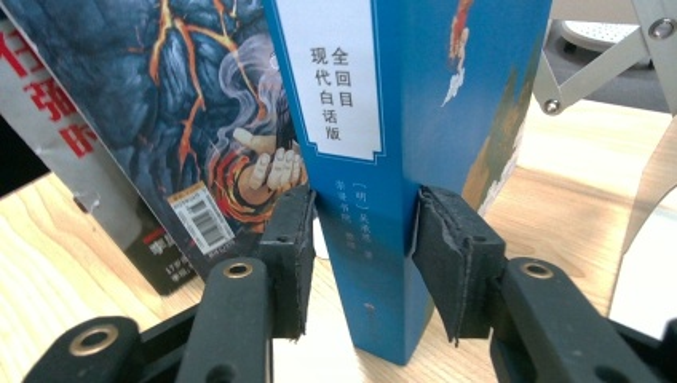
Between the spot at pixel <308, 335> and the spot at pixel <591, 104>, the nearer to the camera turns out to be the spot at pixel <308, 335>.
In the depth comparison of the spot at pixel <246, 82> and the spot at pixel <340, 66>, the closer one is the spot at pixel <340, 66>.
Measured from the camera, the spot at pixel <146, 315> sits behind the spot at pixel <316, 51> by 13.5 cm.
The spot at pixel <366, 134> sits 7.5 cm from the camera.
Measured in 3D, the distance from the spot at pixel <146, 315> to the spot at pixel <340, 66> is 20.1 cm.
